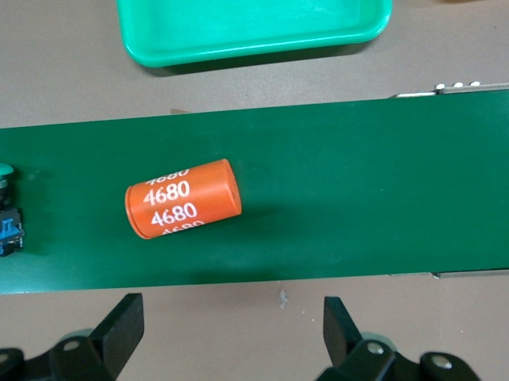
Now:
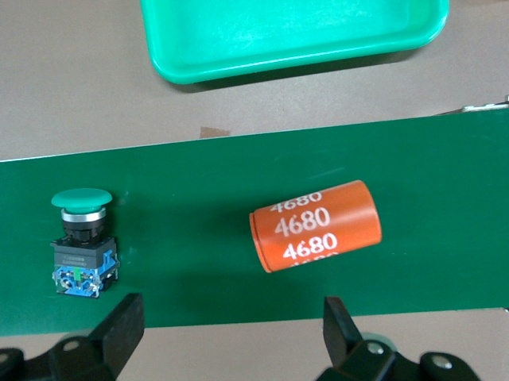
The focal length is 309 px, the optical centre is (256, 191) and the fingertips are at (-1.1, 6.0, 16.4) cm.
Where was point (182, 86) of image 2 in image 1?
[153, 70]
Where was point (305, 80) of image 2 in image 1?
[266, 68]
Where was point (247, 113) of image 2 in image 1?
[214, 97]
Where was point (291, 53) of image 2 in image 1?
[253, 42]
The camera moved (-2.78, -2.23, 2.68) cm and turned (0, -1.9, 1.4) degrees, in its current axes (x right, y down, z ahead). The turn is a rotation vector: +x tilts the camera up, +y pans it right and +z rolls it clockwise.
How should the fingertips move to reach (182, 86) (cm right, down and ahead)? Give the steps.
Match in image 1: (153, 70)
Lens distortion: small
Without the rotation = (153, 70) rotated by (0, 1.9, -1.4) degrees = (161, 74)
Shift in x = 161 - 182 = -21 px
Pixels from centre = 161 - 256 = -95 px
Depth = (focal length · move right - pixels from centre · move ahead) / shift = (309 · (-2.78) - (-95) · 2.68) / (-21) = (-859.02 - (-254.6)) / (-21) = -604.42 / (-21) = 28.8 cm
Right of the camera = (x - centre x) · depth / focal length = (182 - 256) · 28.8 / 309 = -6.9 cm
Down from the camera = (y - centre y) · depth / focal length = (86 - 191) · 28.8 / 309 = -9.8 cm
Offset = (right, down, depth) - fingertips = (-6.9, -9.8, 28.8) - (-1.1, 6.0, 16.4) = (-5.8, -15.8, 12.4) cm
Between the fingers? no
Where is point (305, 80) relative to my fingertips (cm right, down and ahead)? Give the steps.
Match in image 1: (266, 68)
Lens distortion: small
Without the rotation = (266, 68) rotated by (0, 1.9, -1.4) degrees = (273, 67)
Shift in x = 273 - 305 = -32 px
Pixels from centre = 273 - 256 = 17 px
Depth = (focal length · move right - pixels from centre · move ahead) / shift = (309 · (-2.78) - 17 · 2.68) / (-32) = (-859.02 - 45.56) / (-32) = -904.58 / (-32) = 28.3 cm
Right of the camera = (x - centre x) · depth / focal length = (305 - 256) · 28.3 / 309 = 4.5 cm
Down from the camera = (y - centre y) · depth / focal length = (80 - 191) · 28.3 / 309 = -10.2 cm
Offset = (right, down, depth) - fingertips = (4.5, -10.2, 28.3) - (-1.1, 6.0, 16.4) = (5.6, -16.2, 11.9) cm
Between the fingers? no
